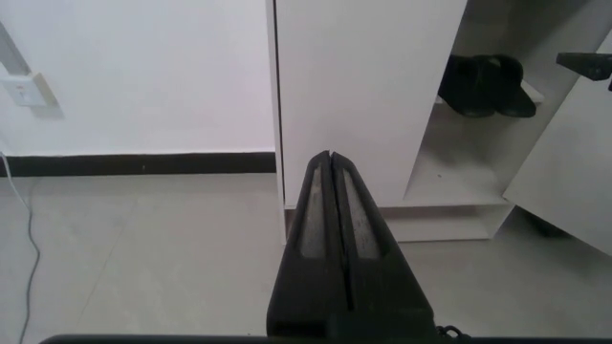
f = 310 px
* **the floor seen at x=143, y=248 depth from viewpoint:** 29.9 inches
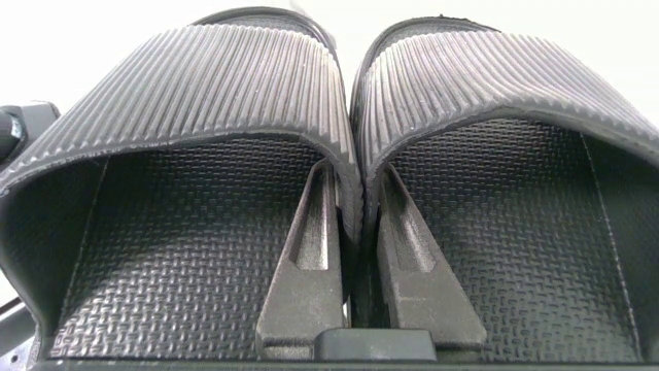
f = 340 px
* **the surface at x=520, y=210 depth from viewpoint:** 4.9 inches
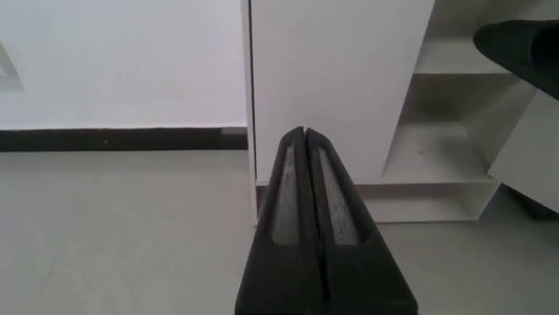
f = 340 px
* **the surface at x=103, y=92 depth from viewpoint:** 32.9 inches
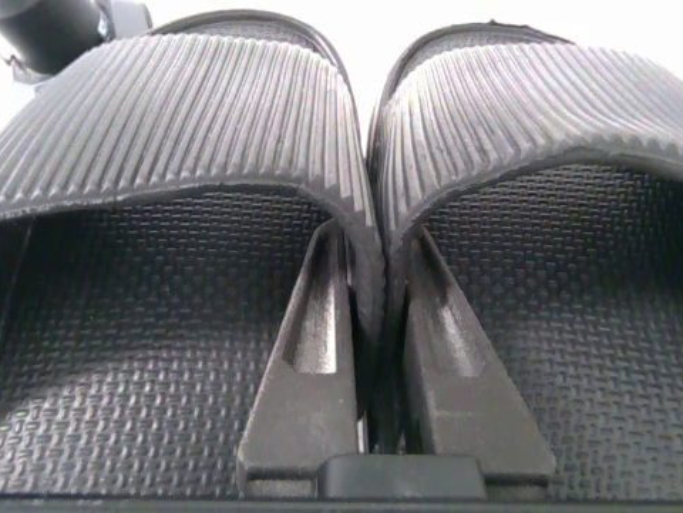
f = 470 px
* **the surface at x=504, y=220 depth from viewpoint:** 5.1 inches
